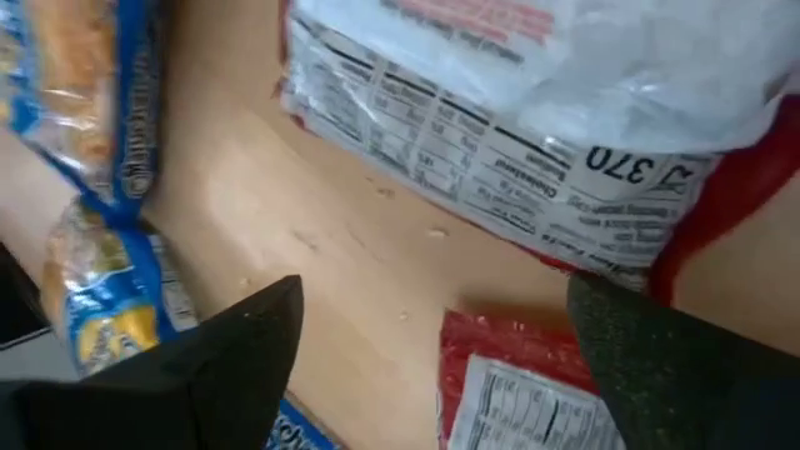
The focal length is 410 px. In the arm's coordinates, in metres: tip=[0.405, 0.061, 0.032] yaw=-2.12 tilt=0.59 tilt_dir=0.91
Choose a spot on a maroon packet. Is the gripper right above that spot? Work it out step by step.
Maroon packet: pixel (525, 374)
Where the gripper would land: (493, 249)
Error right in the picture ~ 0.021 m
Error up in the picture ~ -0.032 m
Picture right, in the arm's axes = (cos(yaw), sin(yaw)) = (cos(-2.12), sin(-2.12)) = (-0.522, -0.853)
Picture up, in the arm's axes = (-sin(yaw), cos(yaw)) = (0.853, -0.522)
Move = error right * picture right + error up * picture up = 0.021 * (-0.522, -0.853) + (-0.032) * (0.853, -0.522) = (-0.038, -0.001) m
Target = tip + move = (0.405, 0.061) + (-0.038, -0.001) = (0.367, 0.060) m
Length of the move = sqrt((-0.038)**2 + (-0.001)**2) = 0.038 m
Lined up (within 0.02 m)? 0.038 >= 0.02, so no
